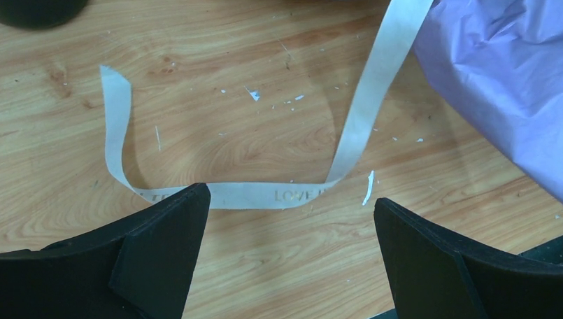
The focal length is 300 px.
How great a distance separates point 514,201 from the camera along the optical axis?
0.964ft

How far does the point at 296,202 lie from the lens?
0.270 meters

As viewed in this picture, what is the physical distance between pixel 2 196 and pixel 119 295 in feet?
0.811

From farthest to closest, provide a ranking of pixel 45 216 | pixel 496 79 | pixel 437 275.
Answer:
pixel 45 216
pixel 496 79
pixel 437 275

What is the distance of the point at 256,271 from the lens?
10.16 inches

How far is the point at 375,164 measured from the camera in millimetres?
283

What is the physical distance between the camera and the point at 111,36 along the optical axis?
0.272m

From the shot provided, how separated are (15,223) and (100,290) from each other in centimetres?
24.4

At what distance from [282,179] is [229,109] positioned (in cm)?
7.9

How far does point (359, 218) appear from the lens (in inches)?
10.81

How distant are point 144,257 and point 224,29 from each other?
0.803ft

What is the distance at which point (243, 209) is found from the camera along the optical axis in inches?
10.41

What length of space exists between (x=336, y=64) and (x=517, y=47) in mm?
147

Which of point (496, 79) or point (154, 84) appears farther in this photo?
point (154, 84)

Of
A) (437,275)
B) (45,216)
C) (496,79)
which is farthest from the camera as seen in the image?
(45,216)

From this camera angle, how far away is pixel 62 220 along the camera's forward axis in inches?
9.74

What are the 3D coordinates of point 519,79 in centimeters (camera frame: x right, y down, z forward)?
(14.3, -4.8, 17.7)

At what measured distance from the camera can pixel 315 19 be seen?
0.295 meters

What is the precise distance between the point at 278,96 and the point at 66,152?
0.615ft

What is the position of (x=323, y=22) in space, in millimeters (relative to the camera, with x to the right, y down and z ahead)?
(41, -134, 296)

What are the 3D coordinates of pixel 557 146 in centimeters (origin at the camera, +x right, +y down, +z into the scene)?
(16.1, -0.8, 17.1)

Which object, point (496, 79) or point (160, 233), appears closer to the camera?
point (160, 233)

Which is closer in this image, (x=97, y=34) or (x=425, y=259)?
(x=425, y=259)
